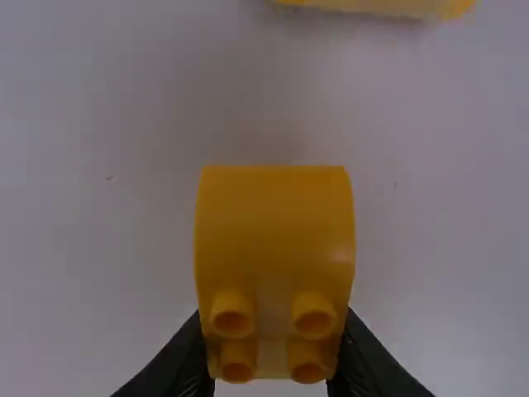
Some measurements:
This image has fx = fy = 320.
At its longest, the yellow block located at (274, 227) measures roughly 50 mm.
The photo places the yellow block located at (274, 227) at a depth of 63 mm.
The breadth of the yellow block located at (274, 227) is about 31 mm.
